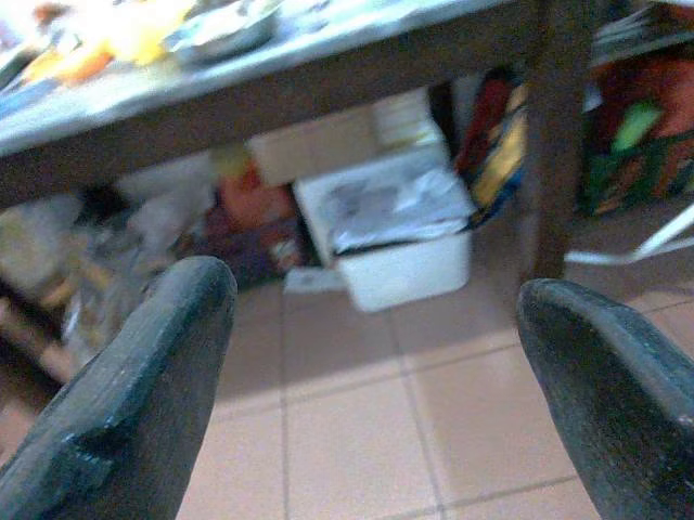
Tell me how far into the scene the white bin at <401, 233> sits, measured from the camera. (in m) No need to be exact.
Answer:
Maybe 0.92 m.
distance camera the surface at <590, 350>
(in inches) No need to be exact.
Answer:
Approximately 3 in.
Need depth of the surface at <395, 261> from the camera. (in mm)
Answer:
It's roughly 975 mm from the lens.
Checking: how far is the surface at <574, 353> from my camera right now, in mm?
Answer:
Approximately 80 mm.
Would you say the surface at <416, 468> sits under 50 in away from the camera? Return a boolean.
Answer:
True
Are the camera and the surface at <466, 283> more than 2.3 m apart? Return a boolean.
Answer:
False
